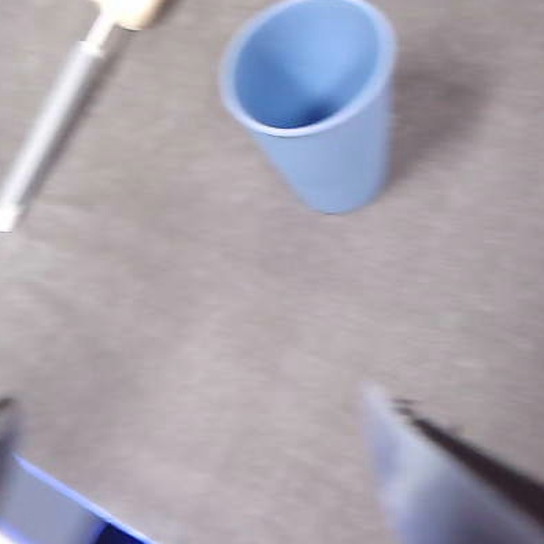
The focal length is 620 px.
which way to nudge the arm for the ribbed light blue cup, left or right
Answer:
right
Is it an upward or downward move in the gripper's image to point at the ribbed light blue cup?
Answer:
up
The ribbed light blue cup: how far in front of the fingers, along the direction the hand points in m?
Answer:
0.269 m
